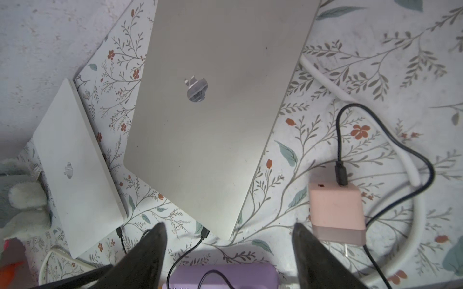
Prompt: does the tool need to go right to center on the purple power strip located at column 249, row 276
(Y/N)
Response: Y

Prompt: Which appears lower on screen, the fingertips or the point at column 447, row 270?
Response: The point at column 447, row 270 is lower in the shot.

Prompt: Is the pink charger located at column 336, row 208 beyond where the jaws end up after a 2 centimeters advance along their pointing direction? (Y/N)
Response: Y

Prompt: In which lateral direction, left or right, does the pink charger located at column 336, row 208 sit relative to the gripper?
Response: Right!

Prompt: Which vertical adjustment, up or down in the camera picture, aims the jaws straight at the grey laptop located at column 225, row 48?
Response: Move the hand up.

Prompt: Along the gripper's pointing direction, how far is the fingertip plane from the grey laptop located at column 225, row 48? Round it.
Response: 15 centimeters along the approach axis.

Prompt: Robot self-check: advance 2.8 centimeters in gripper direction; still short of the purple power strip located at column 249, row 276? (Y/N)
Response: Y

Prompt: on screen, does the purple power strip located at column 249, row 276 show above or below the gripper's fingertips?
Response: In the image, the purple power strip located at column 249, row 276 is below the gripper's fingertips.

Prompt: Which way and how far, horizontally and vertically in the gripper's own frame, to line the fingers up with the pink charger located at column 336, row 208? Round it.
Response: The sideways and vertical offset from the gripper's axis to the pink charger located at column 336, row 208 is 10 centimeters right and 3 centimeters down.

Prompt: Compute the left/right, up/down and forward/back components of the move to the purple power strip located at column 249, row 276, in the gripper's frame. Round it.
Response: Move the gripper 2 centimeters right, 12 centimeters down and 4 centimeters forward.

